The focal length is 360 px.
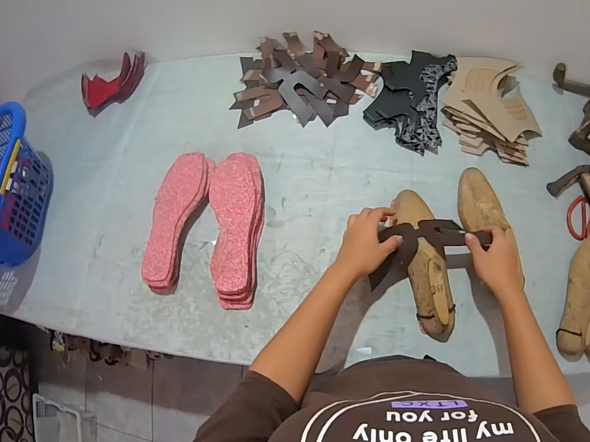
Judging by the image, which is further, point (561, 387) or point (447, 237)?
point (447, 237)

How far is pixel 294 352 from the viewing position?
15.01 inches

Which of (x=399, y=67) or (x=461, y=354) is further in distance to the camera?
(x=399, y=67)

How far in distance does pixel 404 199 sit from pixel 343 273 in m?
0.20

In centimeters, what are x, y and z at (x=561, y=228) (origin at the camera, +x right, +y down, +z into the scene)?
(49.5, 0.0, 54.3)

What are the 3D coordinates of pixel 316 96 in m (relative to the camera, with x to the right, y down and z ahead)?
(0.034, -0.257, 0.713)

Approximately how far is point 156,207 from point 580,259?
80.0 cm

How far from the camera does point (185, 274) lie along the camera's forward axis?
2.071ft

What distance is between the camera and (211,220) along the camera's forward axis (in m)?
0.66

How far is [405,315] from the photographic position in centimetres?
54.2

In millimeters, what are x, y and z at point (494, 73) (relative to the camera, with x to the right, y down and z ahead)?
(394, -329, 631)

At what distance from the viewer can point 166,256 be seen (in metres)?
0.61

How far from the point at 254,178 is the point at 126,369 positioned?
43.82 inches

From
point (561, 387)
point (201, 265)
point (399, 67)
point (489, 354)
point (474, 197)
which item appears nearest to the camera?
point (561, 387)

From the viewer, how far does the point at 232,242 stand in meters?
0.59

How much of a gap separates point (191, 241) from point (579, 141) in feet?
2.70

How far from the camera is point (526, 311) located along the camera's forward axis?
0.38m

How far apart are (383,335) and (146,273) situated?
1.388ft

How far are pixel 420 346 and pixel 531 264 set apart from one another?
255 mm

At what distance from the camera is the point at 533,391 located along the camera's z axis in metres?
0.31

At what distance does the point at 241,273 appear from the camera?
1.872ft

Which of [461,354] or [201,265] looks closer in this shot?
[461,354]

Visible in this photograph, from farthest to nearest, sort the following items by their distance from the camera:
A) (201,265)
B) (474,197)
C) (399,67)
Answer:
(399,67) → (201,265) → (474,197)
